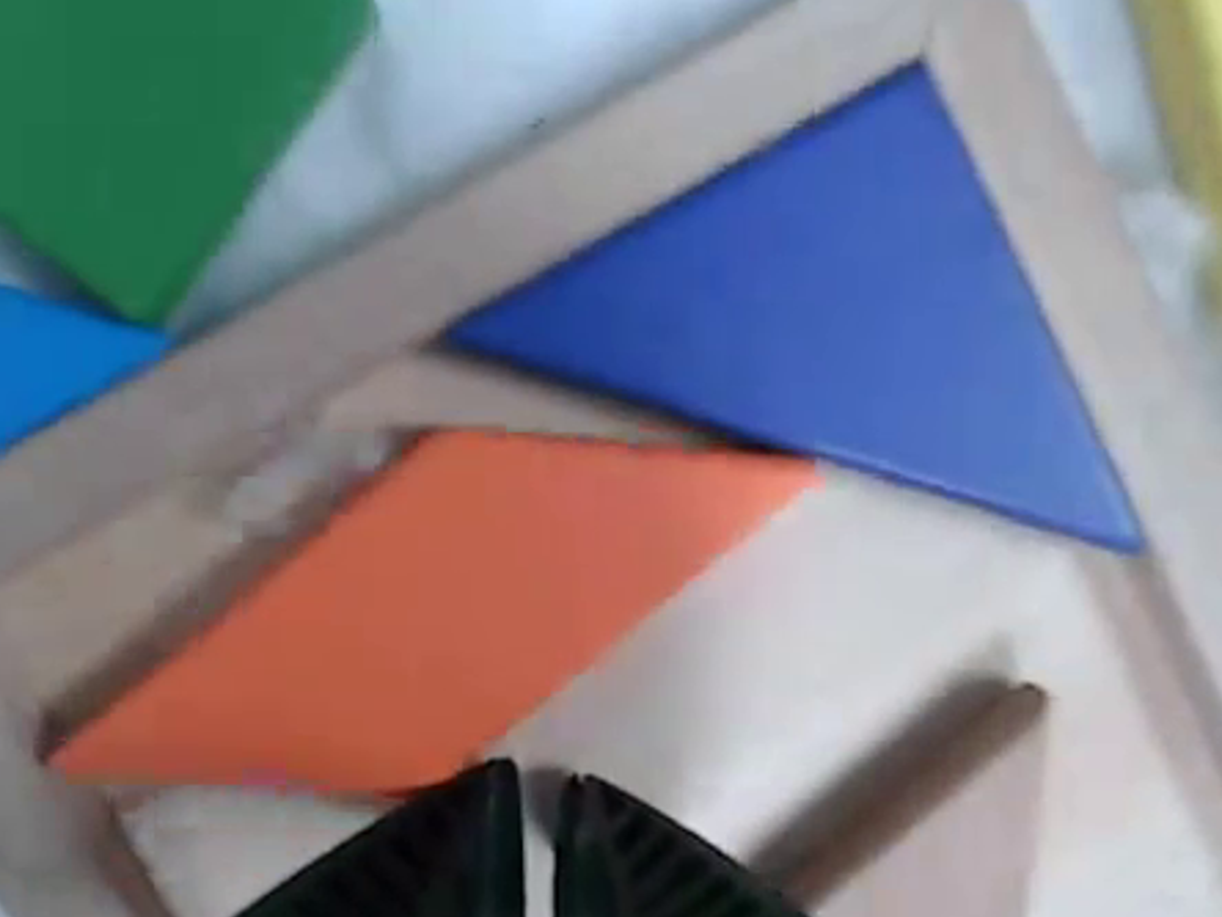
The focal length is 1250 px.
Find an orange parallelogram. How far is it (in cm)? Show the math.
Position in the image: (427, 612)
Edges: (342, 504), (514, 722)
Size in pixels = sqrt((514 - 342)^2 + (722 - 504)^2) = 278 px
Physical size: about 2.6 cm
Depth = focal length * physical size / size in pixels = 1250 * 2.6 / 278 = 11.7 cm
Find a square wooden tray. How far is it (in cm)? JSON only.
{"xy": [1212, 538], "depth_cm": 11.7}
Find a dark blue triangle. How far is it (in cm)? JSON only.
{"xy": [840, 309], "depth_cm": 11.1}
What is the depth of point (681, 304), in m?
0.11
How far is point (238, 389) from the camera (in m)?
0.11
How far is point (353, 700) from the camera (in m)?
0.12
